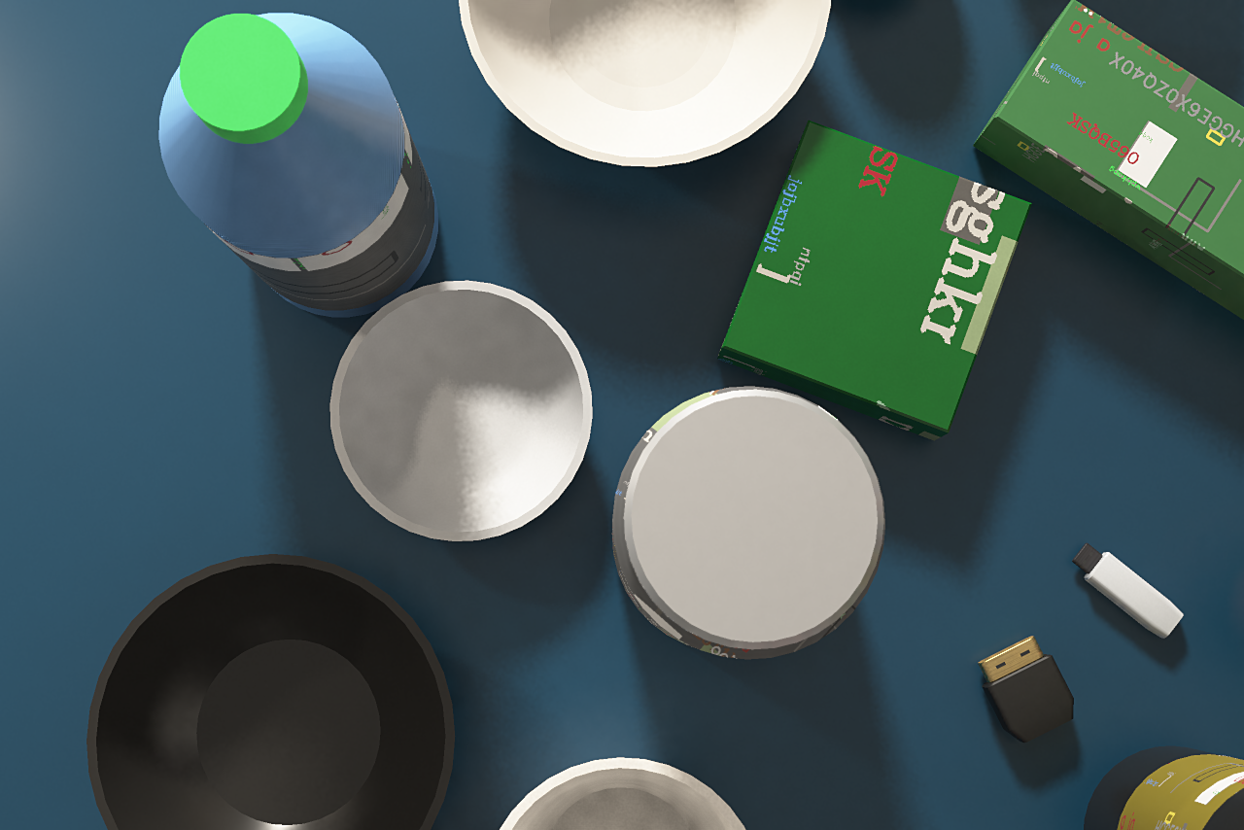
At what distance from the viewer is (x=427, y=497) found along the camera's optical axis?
0.627 m

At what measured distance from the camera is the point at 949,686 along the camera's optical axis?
0.631 metres

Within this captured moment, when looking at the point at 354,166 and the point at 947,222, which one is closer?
the point at 354,166

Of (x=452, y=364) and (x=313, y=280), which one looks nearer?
(x=313, y=280)

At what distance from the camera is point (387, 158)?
0.518 meters

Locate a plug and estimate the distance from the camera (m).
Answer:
(1128,591), 0.626 m

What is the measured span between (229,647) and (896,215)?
26.3cm

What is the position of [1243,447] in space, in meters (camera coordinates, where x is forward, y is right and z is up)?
(0.640, 0.212, -0.011)

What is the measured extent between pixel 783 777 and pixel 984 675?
7.5 cm

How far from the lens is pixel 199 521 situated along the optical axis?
0.635 metres

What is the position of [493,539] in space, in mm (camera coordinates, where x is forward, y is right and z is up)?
(635, -44, -42)

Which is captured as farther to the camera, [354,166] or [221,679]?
[221,679]

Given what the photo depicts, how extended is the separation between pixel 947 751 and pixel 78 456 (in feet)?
1.017

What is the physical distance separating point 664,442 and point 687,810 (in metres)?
0.147

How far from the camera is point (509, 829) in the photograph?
0.546 m

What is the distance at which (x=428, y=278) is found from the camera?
644 millimetres

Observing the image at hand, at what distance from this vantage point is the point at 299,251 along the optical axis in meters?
0.527

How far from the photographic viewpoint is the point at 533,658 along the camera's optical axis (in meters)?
0.631
